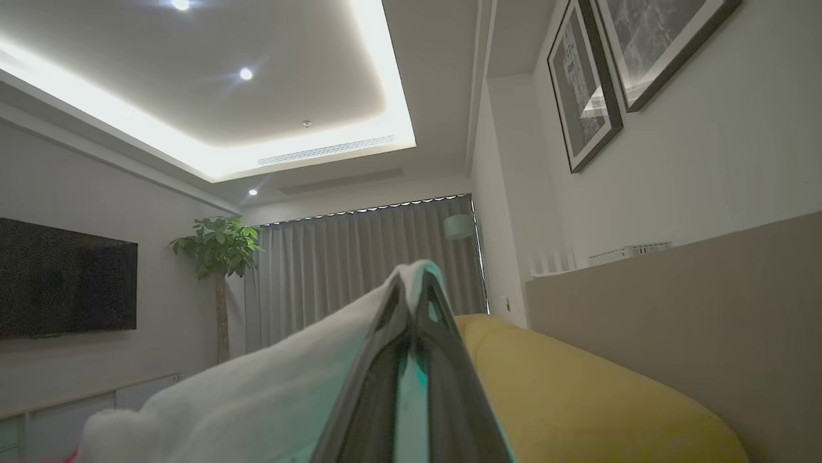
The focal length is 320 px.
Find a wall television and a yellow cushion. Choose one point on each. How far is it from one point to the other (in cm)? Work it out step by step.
Wall television: pixel (65, 277), depth ≈ 204.6 cm
Yellow cushion: pixel (578, 399), depth ≈ 47.5 cm
Offset in the image plane ≈ 261.4 cm
Depth offset = 204.6 - 47.5 = 157.1 cm
Distance = √(offset in the image plane² + depth offset²) = √(261.4² + 157.1²) = 305.0 cm
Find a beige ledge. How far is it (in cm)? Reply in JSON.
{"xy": [675, 308], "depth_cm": 53.8}
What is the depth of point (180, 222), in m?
3.219
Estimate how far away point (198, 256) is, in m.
3.255
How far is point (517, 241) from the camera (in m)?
1.789
